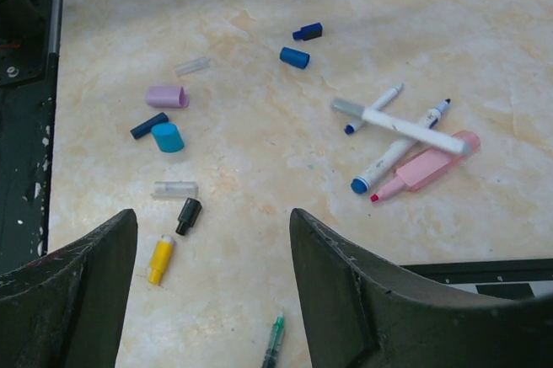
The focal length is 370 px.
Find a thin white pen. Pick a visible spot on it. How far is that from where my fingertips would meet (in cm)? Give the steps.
Where the fingertips would meet: at (213, 218), depth ≈ 14.9 cm
Thin white pen: at (453, 145), depth ≈ 31.5 cm
Forward = object depth − fingertip depth = 31.5 − 14.9 = 16.6 cm
Right of the fingertips ≈ 20.4 cm
Down from the fingertips ≈ -4.1 cm
Distance = √(forward² + right² + down²) = √(16.6² + 20.4² + (-4.1)²) = 26.6 cm
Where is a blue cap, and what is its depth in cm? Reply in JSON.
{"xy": [169, 142], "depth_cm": 36.1}
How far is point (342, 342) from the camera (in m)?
0.09
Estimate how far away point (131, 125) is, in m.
0.40
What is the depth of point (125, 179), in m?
0.37
